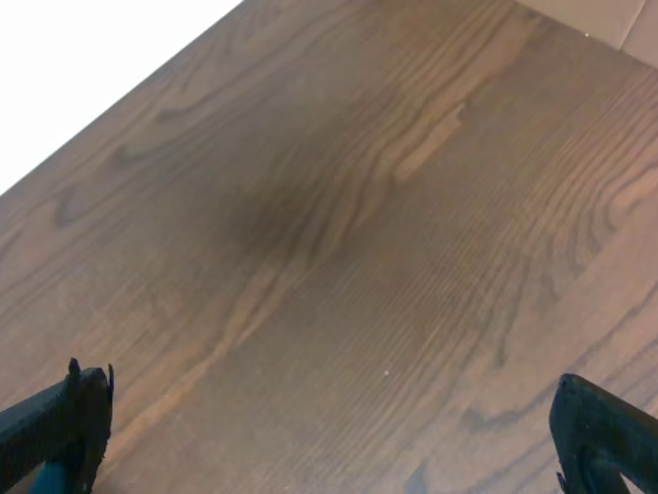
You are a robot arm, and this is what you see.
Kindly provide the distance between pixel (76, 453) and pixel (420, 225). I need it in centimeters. Roughly 37.8 cm
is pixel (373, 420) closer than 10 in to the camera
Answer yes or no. No
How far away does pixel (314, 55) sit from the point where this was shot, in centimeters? Roughly 54.0 cm
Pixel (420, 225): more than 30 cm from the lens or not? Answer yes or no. Yes
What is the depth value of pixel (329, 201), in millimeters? Roughly 457 mm
